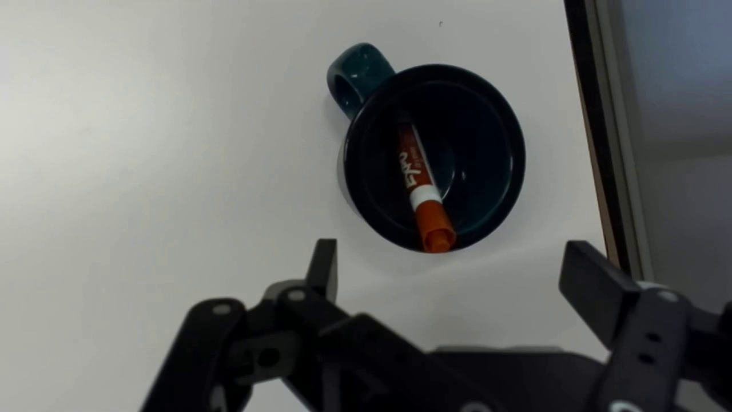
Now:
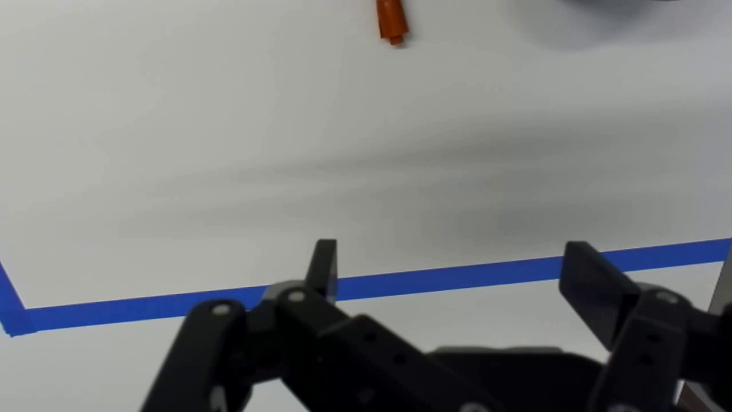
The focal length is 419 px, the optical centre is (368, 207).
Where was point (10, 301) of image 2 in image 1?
out of view
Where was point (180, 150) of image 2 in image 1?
out of view
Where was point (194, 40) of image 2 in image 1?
[60, 322]
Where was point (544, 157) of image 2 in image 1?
hidden
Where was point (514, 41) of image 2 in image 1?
[370, 272]
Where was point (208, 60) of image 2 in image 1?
[75, 337]
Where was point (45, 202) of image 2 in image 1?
out of view
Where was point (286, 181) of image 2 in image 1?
out of view
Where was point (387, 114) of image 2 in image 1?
hidden
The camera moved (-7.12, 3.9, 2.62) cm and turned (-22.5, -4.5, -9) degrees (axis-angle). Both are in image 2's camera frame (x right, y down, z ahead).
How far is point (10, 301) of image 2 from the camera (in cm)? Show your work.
In image 1: out of view, so can't triangulate
Depth by eye ~ 35.0 cm
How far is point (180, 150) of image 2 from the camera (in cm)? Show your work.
In image 1: out of view, so can't triangulate
Depth by eye ~ 30.4 cm
